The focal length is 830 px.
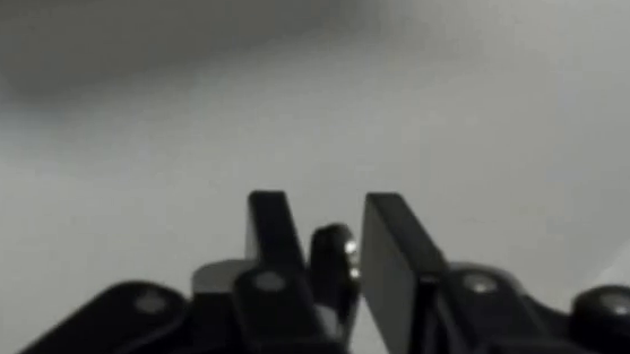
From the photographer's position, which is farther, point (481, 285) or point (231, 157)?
point (231, 157)

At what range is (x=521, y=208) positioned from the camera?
267 mm

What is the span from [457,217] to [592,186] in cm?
4.4

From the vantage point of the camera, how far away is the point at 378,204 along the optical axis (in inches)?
6.54

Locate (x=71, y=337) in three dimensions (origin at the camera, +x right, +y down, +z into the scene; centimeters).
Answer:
(-3.3, 2.2, 10.9)

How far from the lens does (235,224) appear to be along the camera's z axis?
9.46 inches

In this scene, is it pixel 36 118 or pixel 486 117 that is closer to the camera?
pixel 36 118

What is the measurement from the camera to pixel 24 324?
22.5 centimetres

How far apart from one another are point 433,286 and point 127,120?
0.119m

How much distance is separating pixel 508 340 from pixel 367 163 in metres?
0.140

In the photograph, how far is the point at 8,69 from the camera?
0.214 m

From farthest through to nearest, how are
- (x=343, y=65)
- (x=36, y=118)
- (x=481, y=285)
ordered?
(x=343, y=65)
(x=36, y=118)
(x=481, y=285)

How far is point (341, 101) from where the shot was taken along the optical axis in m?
0.244

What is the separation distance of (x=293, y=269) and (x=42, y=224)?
11.3cm

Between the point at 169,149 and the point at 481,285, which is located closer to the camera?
the point at 481,285

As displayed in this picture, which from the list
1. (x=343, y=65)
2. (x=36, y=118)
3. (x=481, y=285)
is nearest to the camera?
(x=481, y=285)

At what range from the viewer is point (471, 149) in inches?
10.20

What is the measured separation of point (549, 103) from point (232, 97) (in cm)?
9.7

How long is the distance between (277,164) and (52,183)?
0.065 m

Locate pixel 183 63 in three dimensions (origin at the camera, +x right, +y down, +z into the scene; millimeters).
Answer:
(-37, -32, 228)

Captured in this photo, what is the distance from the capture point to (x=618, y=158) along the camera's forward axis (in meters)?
0.274

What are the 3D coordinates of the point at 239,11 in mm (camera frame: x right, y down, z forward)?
(-21, -46, 231)

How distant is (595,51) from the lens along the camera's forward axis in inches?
10.49
